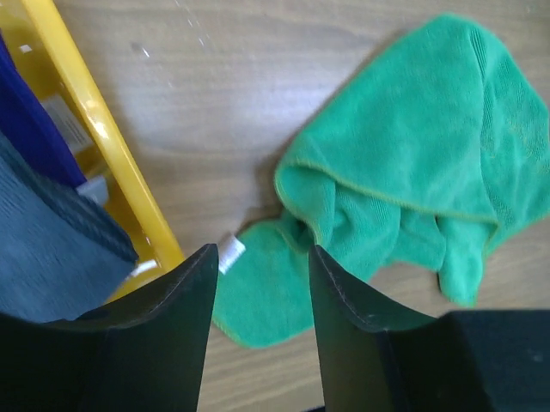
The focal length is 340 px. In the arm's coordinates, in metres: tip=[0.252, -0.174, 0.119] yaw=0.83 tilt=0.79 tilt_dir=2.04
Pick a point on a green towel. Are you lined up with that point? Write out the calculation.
Green towel: pixel (421, 167)
Going straight down, the gripper lands at: (221, 215)
Gap right in the image ~ 0.144 m
Gap up in the image ~ 0.034 m
Image right, in the arm's axes = (cos(yaw), sin(yaw)) = (cos(0.83), sin(0.83)) = (0.675, 0.738)
Image up, in the arm's axes = (-sin(yaw), cos(yaw)) = (-0.738, 0.675)
Move = gap right * image right + gap up * image up = 0.144 * (0.675, 0.738) + 0.034 * (-0.738, 0.675) = (0.072, 0.129) m
New position = tip + move = (0.252, -0.174) + (0.072, 0.129) = (0.324, -0.045) m
Distance to move = sqrt(0.072**2 + 0.129**2) = 0.148 m
Lined up (within 0.02 m)? 0.148 >= 0.02, so no
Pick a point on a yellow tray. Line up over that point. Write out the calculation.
Yellow tray: pixel (132, 202)
Going straight down, the gripper lands at: (221, 215)
Gap right in the image ~ -0.055 m
Gap up in the image ~ 0.020 m
Image right, in the arm's axes = (cos(yaw), sin(yaw)) = (cos(0.83), sin(0.83)) = (0.675, 0.738)
Image up, in the arm's axes = (-sin(yaw), cos(yaw)) = (-0.738, 0.675)
Move = gap right * image right + gap up * image up = -0.055 * (0.675, 0.738) + 0.020 * (-0.738, 0.675) = (-0.052, -0.027) m
New position = tip + move = (0.252, -0.174) + (-0.052, -0.027) = (0.200, -0.201) m
Distance to move = sqrt((-0.052)**2 + (-0.027)**2) = 0.059 m
Lined up before moving (within 0.02 m)? 0.059 >= 0.02, so no
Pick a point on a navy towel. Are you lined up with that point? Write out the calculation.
Navy towel: pixel (67, 255)
Going straight down, the gripper lands at: (221, 215)
Gap right in the image ~ -0.076 m
Gap up in the image ~ 0.005 m (as if seen from straight overhead; perspective puts the point's pixel below the landing spot)
Image right, in the arm's axes = (cos(yaw), sin(yaw)) = (cos(0.83), sin(0.83)) = (0.675, 0.738)
Image up, in the arm's axes = (-sin(yaw), cos(yaw)) = (-0.738, 0.675)
Move = gap right * image right + gap up * image up = -0.076 * (0.675, 0.738) + 0.005 * (-0.738, 0.675) = (-0.055, -0.053) m
New position = tip + move = (0.252, -0.174) + (-0.055, -0.053) = (0.197, -0.227) m
Distance to move = sqrt((-0.055)**2 + (-0.053)**2) = 0.076 m
Lined up (within 0.02 m)? 0.076 >= 0.02, so no
